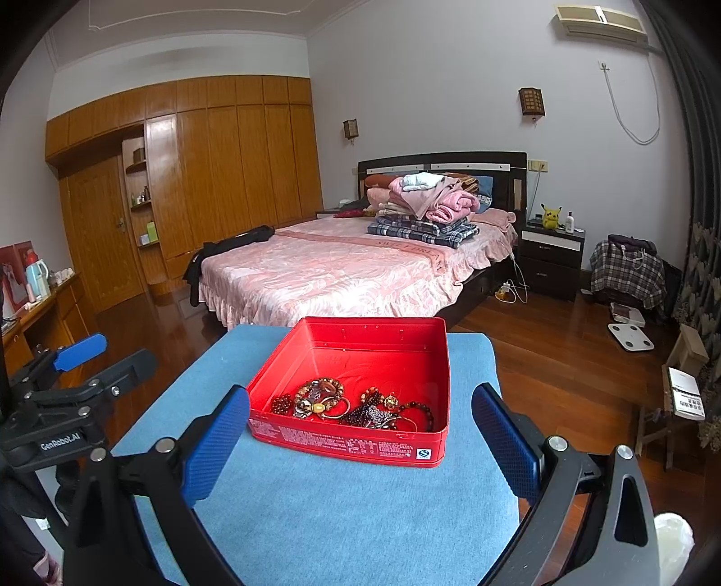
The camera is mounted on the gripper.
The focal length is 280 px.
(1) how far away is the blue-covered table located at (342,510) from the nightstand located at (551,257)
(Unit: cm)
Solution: 197.2
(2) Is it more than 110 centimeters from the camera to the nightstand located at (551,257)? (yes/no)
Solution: yes
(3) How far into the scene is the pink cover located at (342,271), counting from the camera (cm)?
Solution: 106.7
